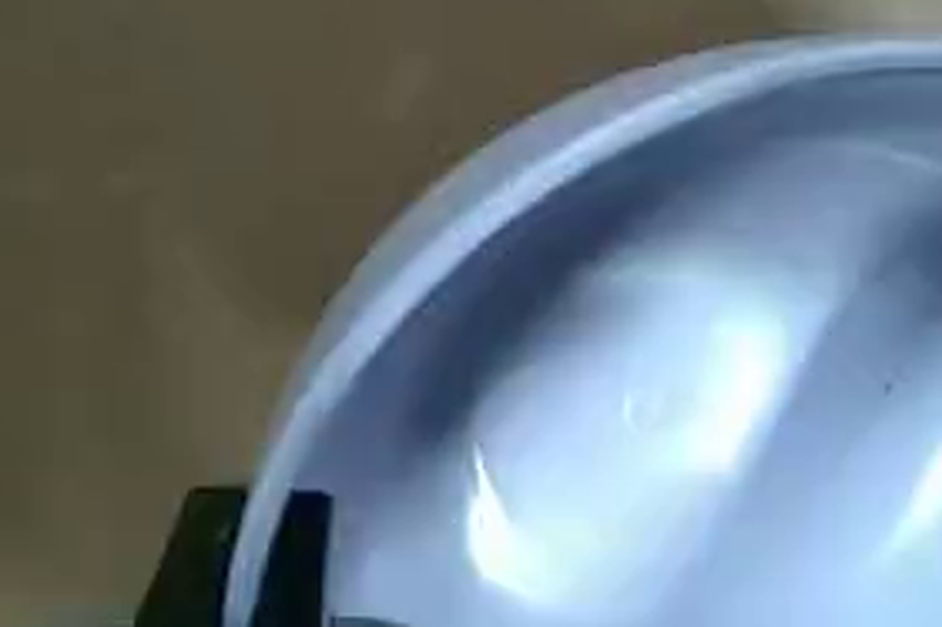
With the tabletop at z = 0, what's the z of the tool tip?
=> 37 mm
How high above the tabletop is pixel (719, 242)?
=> 17 mm
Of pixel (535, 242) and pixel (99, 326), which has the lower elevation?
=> Pixel (99, 326)
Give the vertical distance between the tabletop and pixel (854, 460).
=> 19 mm
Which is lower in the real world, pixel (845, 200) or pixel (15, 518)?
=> Pixel (15, 518)
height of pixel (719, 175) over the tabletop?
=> 22 mm
